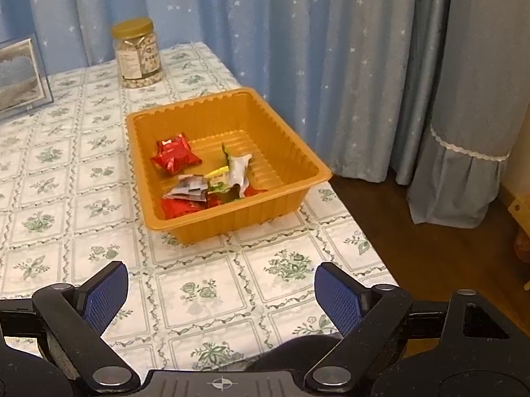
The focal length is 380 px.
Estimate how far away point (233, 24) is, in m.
1.122
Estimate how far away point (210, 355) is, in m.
0.331
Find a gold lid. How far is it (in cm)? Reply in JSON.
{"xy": [137, 27], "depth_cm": 75.5}
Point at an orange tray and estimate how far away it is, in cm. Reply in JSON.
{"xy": [237, 119], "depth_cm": 62.8}
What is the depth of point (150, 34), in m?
0.773
